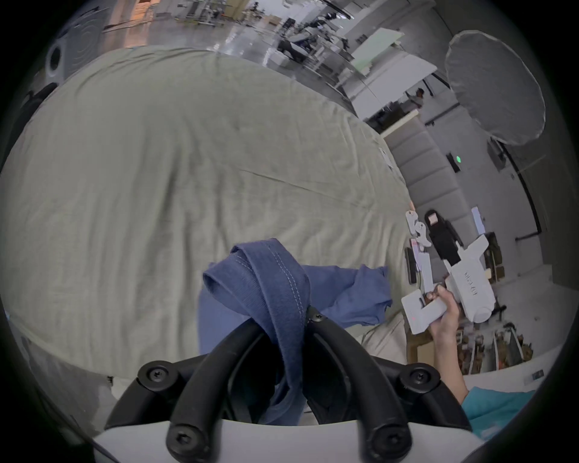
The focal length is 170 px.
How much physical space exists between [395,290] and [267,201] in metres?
0.520

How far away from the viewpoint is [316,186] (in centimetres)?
43.4

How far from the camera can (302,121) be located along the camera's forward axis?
0.529 meters

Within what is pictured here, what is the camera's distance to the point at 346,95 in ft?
9.278

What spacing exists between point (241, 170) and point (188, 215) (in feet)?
0.468

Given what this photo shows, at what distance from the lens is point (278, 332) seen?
0.081m

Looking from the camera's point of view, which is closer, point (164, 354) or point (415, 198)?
point (164, 354)

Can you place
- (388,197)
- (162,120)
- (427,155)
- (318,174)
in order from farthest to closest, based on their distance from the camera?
1. (427,155)
2. (388,197)
3. (318,174)
4. (162,120)

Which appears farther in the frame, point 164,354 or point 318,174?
point 318,174

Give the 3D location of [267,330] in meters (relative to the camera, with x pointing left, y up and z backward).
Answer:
(0.012, -0.053, -0.082)

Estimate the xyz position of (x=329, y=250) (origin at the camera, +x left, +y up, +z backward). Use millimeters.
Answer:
(-91, -43, -384)

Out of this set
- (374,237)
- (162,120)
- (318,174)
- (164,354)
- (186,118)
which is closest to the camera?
(164,354)

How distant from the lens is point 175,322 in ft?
0.601

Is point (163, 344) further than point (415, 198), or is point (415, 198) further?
point (415, 198)

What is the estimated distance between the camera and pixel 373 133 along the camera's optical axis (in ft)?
3.309

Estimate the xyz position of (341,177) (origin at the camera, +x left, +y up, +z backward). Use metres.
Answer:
(-0.169, 0.177, -0.522)

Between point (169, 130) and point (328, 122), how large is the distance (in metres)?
0.632

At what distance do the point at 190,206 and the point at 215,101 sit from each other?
1.087 feet

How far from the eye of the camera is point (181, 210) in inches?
9.36

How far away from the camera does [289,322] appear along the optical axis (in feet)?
0.283

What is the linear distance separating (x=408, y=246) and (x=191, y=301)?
0.843 metres

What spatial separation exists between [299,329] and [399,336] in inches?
22.95

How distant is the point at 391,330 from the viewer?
17.47 inches
